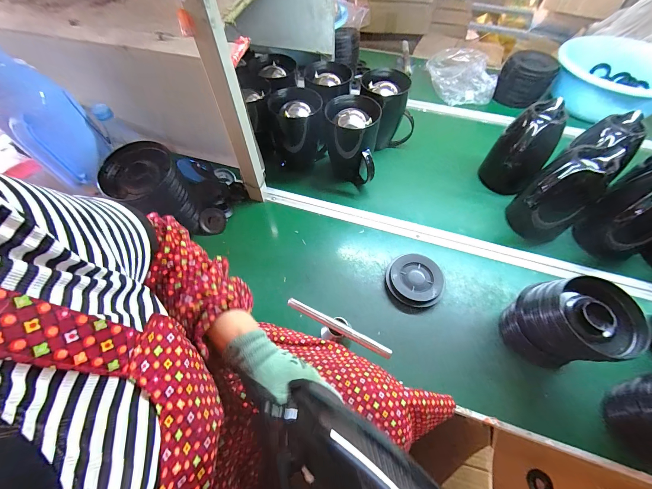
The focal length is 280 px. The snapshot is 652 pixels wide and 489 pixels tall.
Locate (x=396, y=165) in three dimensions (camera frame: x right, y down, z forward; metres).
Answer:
(0.204, -0.228, 0.799)

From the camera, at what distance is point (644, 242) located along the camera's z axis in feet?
1.923

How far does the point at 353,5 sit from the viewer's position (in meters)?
1.348

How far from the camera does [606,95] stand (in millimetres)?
863

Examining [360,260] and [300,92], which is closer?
[360,260]

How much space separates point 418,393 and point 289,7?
1.079 meters

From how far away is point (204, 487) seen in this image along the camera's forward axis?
0.808ft

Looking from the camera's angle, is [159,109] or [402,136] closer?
[159,109]

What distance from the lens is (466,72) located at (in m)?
1.015

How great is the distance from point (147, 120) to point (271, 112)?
298mm

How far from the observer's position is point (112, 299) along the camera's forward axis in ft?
0.782

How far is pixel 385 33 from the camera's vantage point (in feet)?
5.128

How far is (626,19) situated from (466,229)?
63.94 inches

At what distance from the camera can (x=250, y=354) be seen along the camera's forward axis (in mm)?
309

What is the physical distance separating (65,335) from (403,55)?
1.296 meters

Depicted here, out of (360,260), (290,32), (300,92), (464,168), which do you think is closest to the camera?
(360,260)

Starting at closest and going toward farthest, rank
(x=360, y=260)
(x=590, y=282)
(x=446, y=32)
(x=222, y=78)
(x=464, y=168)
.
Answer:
(x=590, y=282) < (x=222, y=78) < (x=360, y=260) < (x=464, y=168) < (x=446, y=32)

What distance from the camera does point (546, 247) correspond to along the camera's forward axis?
0.662 m

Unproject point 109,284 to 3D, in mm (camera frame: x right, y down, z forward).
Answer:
(-184, 34, 235)

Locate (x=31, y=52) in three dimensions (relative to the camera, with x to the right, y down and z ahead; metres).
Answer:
(-0.601, -0.391, 0.564)

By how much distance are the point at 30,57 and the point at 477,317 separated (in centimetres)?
106.3

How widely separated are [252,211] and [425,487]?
0.628 m

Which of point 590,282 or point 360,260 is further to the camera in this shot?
point 360,260
